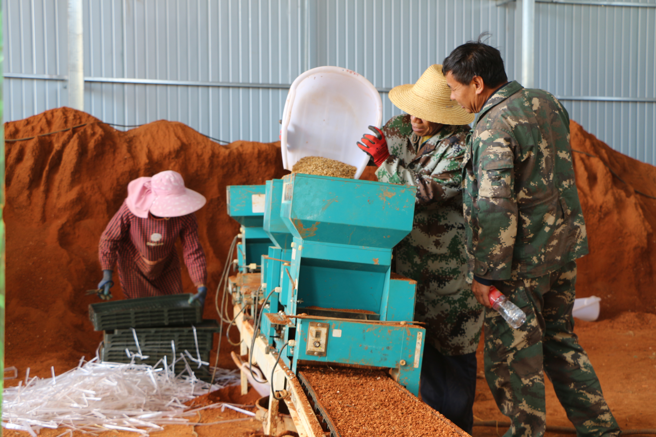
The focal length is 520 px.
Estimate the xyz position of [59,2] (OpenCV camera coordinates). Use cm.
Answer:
(-335, -270, 645)

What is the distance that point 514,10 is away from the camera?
796 cm

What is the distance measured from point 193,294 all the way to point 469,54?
3.12m

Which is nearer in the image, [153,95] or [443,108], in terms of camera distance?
[443,108]

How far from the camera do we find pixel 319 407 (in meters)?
1.74

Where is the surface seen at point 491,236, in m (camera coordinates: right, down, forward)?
(0.67, 0.07, 2.12)

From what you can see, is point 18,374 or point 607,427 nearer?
point 607,427

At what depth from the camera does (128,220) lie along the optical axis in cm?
396

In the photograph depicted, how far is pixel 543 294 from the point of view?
2338 mm

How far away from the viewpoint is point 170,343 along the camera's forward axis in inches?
151

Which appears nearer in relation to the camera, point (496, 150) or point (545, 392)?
point (496, 150)

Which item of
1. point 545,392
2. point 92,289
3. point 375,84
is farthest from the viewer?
point 375,84

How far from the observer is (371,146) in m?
2.54

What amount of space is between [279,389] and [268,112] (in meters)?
5.43

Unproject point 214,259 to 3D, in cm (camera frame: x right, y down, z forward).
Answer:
(-140, 51, 638)

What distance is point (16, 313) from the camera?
5250 mm

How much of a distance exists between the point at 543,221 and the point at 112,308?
9.70ft

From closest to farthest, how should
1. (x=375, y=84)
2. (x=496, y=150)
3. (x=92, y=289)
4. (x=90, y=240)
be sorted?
(x=496, y=150), (x=92, y=289), (x=90, y=240), (x=375, y=84)

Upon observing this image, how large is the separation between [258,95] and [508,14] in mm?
4100

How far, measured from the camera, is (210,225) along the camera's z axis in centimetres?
651

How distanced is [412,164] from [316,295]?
0.97 metres

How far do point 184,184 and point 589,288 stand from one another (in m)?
5.37

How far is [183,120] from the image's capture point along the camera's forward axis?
692 centimetres
